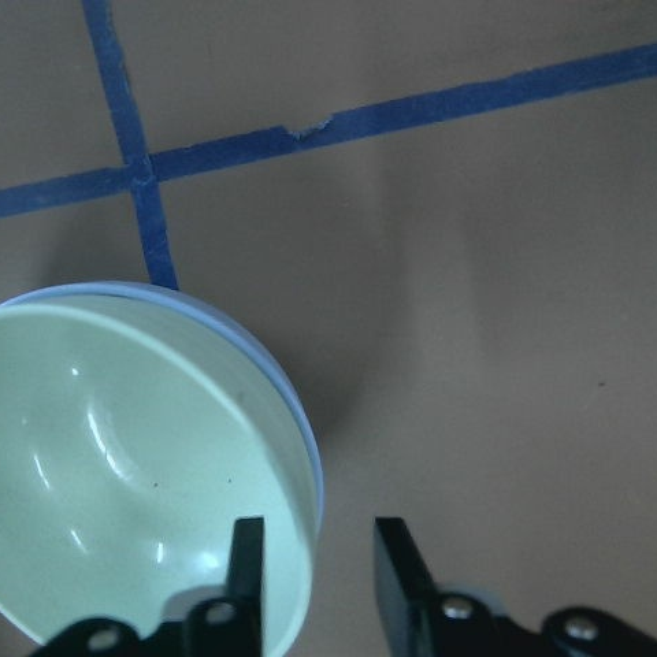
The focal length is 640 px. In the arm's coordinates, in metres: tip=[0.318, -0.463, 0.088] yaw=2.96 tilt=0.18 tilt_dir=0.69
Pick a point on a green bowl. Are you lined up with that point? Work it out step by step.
Green bowl: at (91, 466)
Where the gripper would land: (324, 495)
Error right in the image ~ -0.091 m
Error up in the image ~ -0.016 m, ignoring height (the point only appears above the landing spot because of the viewpoint)
Image right, in the arm's axes = (cos(yaw), sin(yaw)) = (cos(2.96), sin(2.96)) = (-0.984, 0.181)
Image up, in the arm's axes = (-sin(yaw), cos(yaw)) = (-0.181, -0.984)
Move = error right * image right + error up * image up = -0.091 * (-0.984, 0.181) + (-0.016) * (-0.181, -0.984) = (0.092, -0.001) m
New position = tip + move = (0.318, -0.463) + (0.092, -0.001) = (0.410, -0.464) m
Length of the move = sqrt(0.092**2 + (-0.001)**2) = 0.092 m
Lined up (within 0.02 m)? 0.092 >= 0.02, so no
